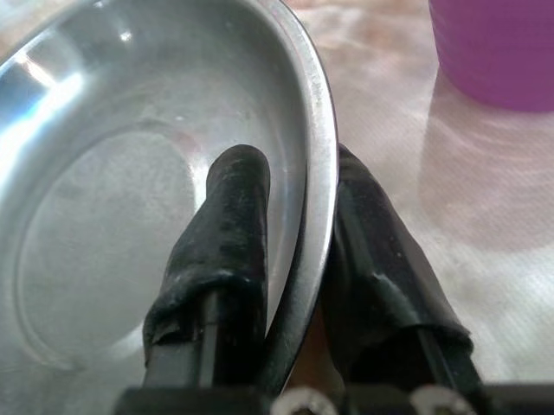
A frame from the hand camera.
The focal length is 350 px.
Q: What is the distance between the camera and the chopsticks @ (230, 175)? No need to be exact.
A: No chopsticks visible.
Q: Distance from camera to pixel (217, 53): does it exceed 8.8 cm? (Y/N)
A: Y.
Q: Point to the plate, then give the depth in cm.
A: (131, 173), 14 cm
